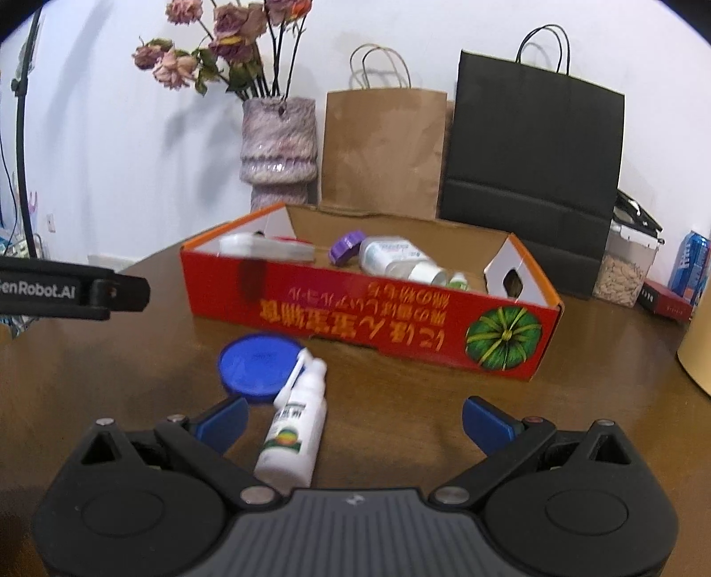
Let me know the depth of point (440,368). Round it. 26cm
What's the depth of point (574,179) in this frame? Round it. 34cm
How far away does point (258,388) sit from the point where this was shot? Round it. 20cm
